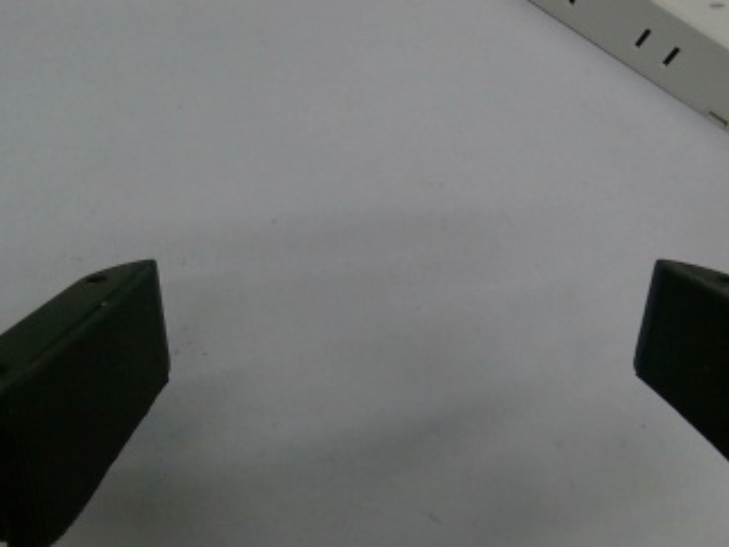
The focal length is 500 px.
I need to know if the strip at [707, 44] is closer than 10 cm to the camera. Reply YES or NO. NO
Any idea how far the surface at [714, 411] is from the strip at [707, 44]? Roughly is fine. 16 cm
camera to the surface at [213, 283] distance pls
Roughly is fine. 12 cm
